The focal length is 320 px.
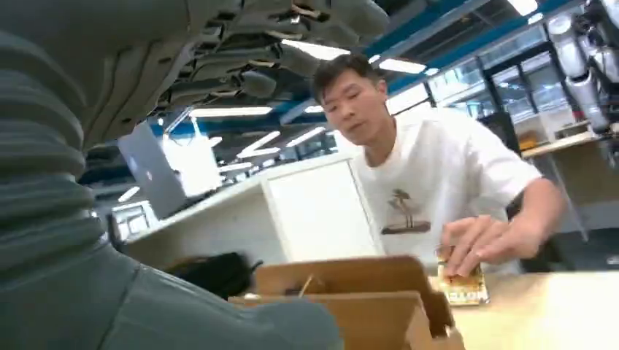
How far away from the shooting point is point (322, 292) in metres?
0.247

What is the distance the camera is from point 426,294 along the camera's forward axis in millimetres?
190

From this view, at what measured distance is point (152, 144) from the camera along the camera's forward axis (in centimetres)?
60.1
